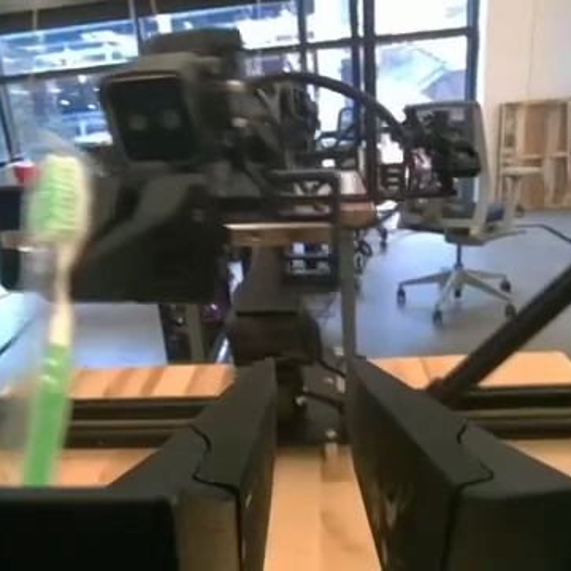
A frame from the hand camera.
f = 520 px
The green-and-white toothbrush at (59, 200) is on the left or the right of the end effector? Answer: left
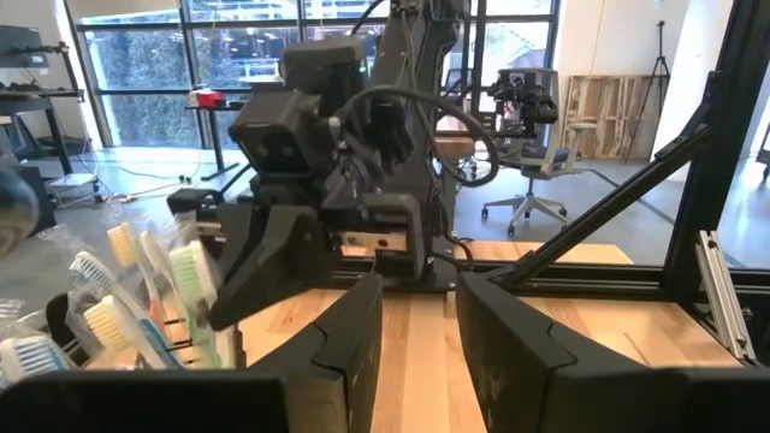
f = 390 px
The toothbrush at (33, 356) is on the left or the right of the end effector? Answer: left
